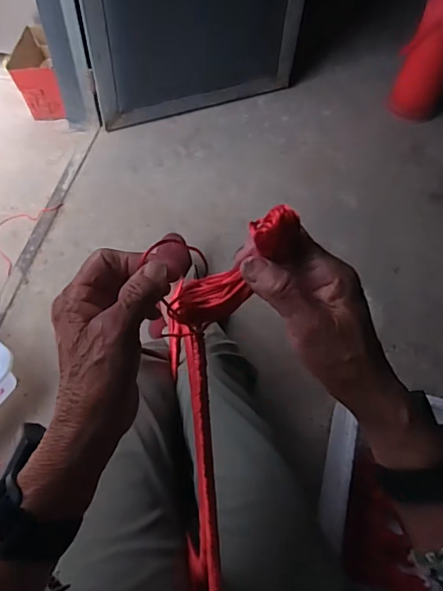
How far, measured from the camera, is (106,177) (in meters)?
1.253

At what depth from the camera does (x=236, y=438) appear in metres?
0.526

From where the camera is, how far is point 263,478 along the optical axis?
507 mm

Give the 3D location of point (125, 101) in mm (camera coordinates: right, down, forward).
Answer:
(-273, -534, 1278)

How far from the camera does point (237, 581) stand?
1.500ft

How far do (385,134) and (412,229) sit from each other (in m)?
0.329

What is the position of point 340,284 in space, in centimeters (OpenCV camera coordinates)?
(7.4, -0.7, 31.7)

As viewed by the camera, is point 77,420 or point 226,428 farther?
point 226,428

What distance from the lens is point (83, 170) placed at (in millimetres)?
1252

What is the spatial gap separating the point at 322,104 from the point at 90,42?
2.280ft

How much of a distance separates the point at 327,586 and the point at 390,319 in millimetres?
708

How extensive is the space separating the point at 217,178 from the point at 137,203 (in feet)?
0.733

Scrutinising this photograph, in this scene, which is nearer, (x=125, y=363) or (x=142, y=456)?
(x=125, y=363)

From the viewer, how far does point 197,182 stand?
1260 mm

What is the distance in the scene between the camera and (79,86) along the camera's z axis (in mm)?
1238

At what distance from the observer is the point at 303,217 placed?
1.240 metres

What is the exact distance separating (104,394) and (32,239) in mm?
980

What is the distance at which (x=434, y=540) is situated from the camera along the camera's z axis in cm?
31.6

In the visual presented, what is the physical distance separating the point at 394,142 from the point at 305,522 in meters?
1.154

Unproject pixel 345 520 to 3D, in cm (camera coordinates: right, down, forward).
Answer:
(17.9, 34.0, 73.1)
